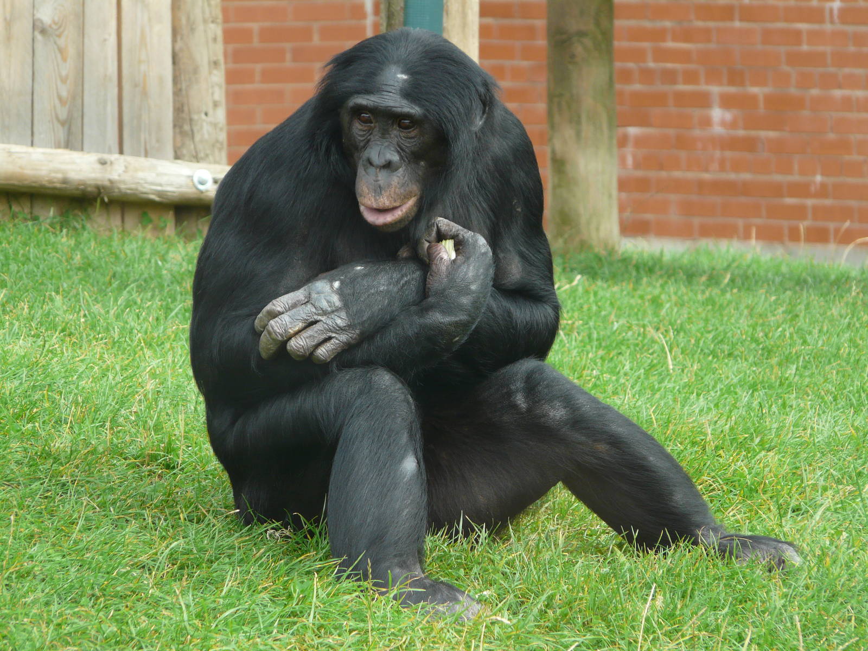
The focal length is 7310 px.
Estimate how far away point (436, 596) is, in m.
9.465
